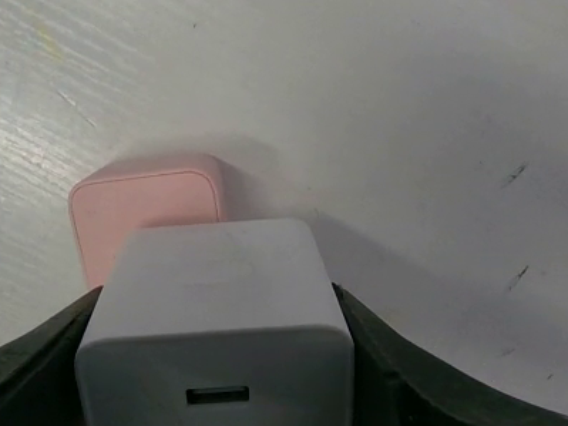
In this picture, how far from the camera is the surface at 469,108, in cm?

~17.9 cm

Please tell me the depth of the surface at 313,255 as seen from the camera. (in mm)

~137 mm

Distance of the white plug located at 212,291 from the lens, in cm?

~11.8 cm

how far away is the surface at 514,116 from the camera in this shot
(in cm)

~18.0 cm

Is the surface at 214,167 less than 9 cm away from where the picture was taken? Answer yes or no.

No

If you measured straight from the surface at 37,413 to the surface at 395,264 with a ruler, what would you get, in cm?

~13.2 cm

